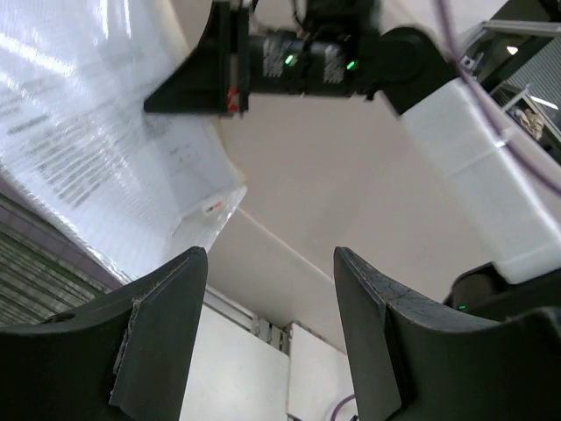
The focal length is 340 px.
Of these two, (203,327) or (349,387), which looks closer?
(203,327)

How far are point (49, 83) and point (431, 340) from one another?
287 mm

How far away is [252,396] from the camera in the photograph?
0.538 m

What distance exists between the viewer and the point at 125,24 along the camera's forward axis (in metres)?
0.293

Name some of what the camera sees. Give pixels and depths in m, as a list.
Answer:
- pouch [80,149]: 0.253 m

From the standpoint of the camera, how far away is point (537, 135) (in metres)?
2.905

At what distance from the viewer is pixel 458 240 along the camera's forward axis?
591mm

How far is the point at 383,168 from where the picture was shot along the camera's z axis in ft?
1.755

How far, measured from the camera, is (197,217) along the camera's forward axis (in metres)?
0.374

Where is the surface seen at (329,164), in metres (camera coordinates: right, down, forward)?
(0.072, -0.080, 0.538)

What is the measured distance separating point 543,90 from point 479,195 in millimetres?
3774

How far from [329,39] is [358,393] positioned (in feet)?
0.994

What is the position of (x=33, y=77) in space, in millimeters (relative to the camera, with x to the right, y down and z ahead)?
(-167, -92, 227)

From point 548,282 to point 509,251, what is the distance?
35 millimetres

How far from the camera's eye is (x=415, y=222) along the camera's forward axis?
1.898 feet

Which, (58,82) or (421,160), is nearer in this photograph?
(58,82)

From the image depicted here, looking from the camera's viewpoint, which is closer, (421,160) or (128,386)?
(128,386)

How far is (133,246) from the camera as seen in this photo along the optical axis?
0.270m
